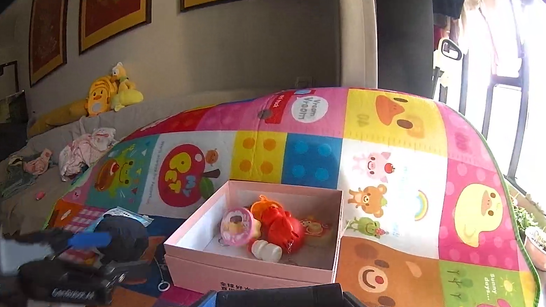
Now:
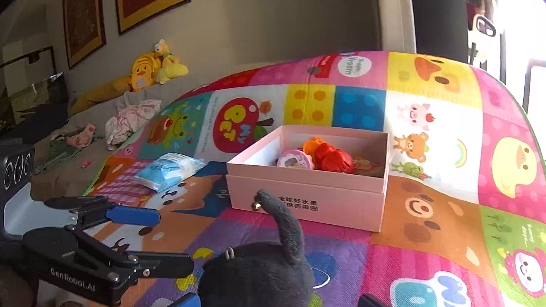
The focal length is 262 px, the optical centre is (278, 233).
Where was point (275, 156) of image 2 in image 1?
[220, 216]
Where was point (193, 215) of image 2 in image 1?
[135, 293]
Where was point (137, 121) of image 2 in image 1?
[90, 153]
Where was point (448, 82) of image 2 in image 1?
[411, 125]
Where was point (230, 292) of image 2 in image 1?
out of view
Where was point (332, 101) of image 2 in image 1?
[283, 151]
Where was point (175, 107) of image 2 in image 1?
[122, 149]
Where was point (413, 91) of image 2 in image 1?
[372, 139]
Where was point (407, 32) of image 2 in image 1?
[370, 64]
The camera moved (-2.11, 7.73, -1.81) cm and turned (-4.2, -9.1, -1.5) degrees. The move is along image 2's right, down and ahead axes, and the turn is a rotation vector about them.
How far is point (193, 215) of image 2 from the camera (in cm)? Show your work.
Match in image 1: (135, 293)
Lens distortion: too large to triangulate
Estimated depth ≈ 36.0 cm
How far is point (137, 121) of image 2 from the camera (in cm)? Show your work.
Match in image 1: (90, 153)
Lens distortion: too large to triangulate
Estimated depth ≈ 107.2 cm
